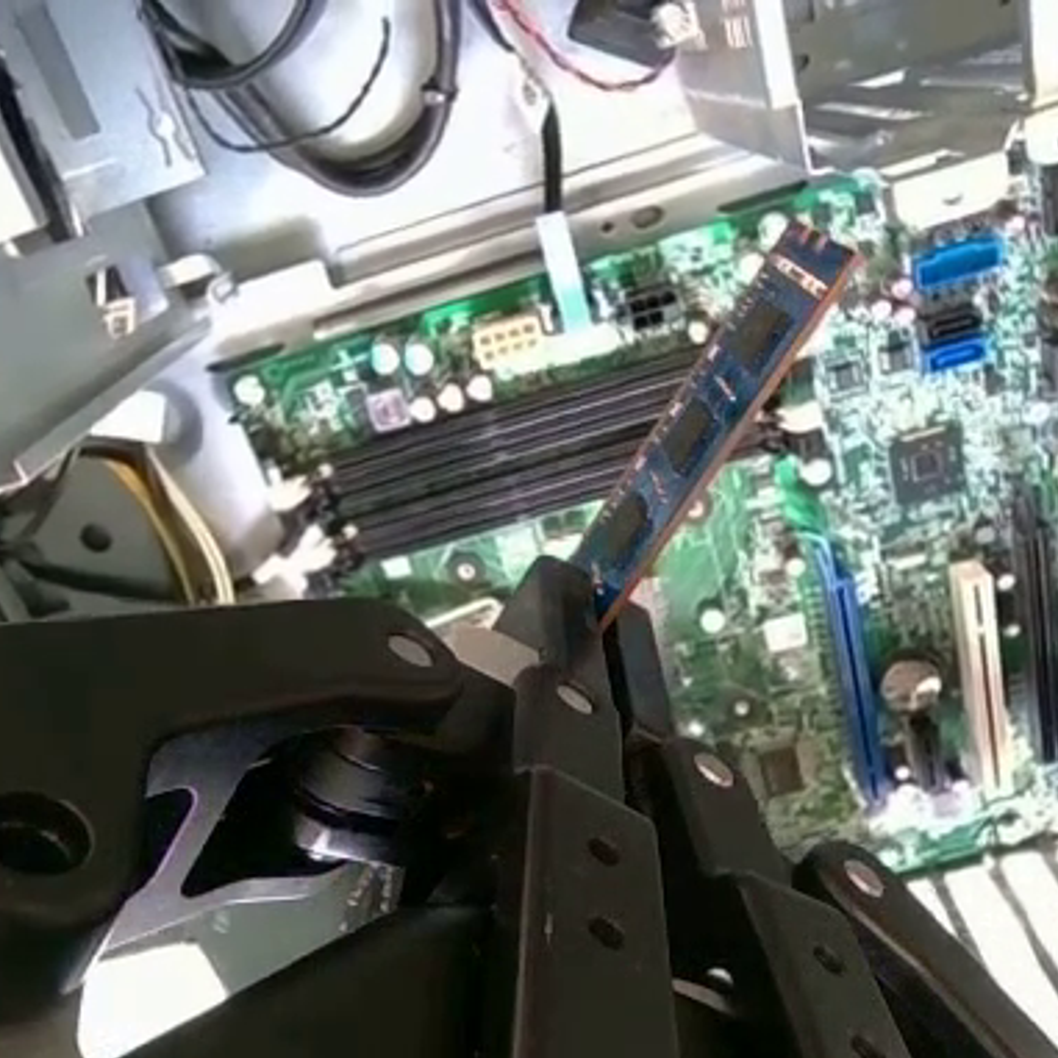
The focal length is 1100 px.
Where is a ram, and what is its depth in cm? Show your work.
Position in the image: (720, 415)
Edges: (591, 574), (828, 242)
Size in the image = sqrt((828 - 591)^2 + (574 - 242)^2) = 408 px
Real size: about 5.3 cm
Depth = focal length * real size / size in the image = 1100 * 5.3 / 408 = 14.3 cm
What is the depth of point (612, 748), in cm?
11.4
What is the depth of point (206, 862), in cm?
10.2
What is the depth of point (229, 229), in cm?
31.6
